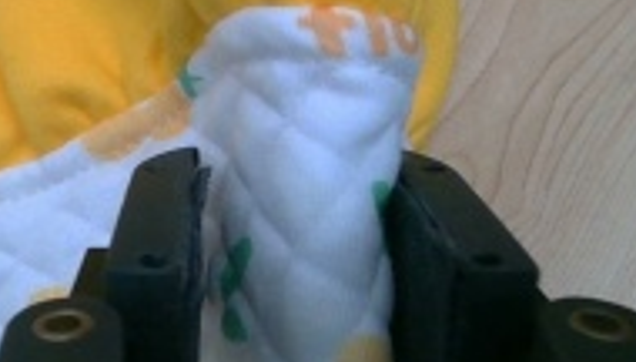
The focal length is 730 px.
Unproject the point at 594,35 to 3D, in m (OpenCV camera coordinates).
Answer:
(0.069, -0.037, 0.195)

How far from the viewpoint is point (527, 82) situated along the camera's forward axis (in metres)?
0.189

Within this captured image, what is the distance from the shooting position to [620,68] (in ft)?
0.638

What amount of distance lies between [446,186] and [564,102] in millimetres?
106

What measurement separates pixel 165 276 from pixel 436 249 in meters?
0.030

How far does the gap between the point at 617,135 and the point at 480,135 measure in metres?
0.035

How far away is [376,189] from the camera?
3.72 inches

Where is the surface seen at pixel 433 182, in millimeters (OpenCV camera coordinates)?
(14, 0, 96)

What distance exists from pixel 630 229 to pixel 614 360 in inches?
4.95

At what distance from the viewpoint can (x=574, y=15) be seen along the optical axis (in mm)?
195

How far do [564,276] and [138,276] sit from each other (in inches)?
5.19

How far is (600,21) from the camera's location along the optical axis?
0.196m

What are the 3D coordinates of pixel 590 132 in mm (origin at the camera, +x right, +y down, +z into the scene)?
(66, -12, 189)

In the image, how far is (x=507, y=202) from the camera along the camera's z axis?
0.593 ft

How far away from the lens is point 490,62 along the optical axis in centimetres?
18.8

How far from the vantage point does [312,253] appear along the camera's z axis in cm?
8.9

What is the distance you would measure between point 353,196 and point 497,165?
9.8cm

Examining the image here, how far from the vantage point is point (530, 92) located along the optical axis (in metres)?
0.188
